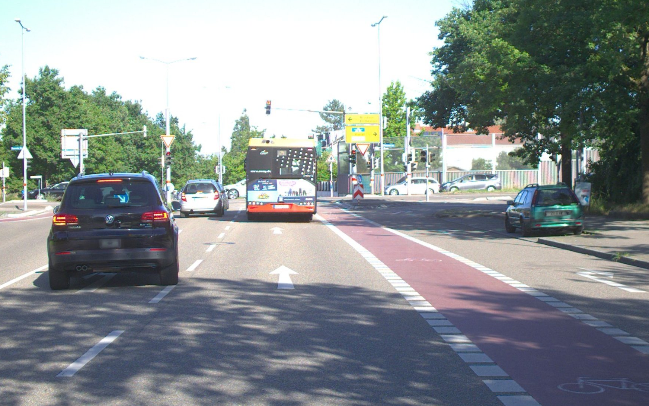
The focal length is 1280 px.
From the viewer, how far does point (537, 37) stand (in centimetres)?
3992

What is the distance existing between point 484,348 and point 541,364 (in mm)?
1004

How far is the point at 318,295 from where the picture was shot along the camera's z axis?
17063 mm

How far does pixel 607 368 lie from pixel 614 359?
47cm

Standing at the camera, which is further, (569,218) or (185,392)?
(569,218)

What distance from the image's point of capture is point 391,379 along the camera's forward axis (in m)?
10.1

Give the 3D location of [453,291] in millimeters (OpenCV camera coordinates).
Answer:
(1798, 1228, 17798)

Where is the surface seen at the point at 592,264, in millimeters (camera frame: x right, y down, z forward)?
(5107, 1161, 24295)

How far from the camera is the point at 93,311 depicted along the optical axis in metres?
15.2

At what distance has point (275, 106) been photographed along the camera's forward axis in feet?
241

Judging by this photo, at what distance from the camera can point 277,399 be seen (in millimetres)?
9083

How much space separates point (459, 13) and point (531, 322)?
44.0m

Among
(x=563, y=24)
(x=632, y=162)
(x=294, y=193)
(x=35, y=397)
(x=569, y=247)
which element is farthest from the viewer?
(x=632, y=162)

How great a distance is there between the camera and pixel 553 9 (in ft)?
138

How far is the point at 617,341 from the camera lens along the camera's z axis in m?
12.6

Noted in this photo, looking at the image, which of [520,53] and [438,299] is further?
[520,53]

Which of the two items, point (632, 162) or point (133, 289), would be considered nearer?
point (133, 289)

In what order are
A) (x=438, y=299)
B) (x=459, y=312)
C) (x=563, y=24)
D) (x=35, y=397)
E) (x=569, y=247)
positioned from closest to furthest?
1. (x=35, y=397)
2. (x=459, y=312)
3. (x=438, y=299)
4. (x=569, y=247)
5. (x=563, y=24)

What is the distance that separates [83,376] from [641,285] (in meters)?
11.4

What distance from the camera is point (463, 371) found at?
10.5 meters

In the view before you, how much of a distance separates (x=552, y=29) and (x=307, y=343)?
31.6 metres

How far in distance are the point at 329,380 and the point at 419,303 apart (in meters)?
6.32

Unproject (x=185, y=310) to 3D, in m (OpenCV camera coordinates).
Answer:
(-1.66, 1.27, 15.21)
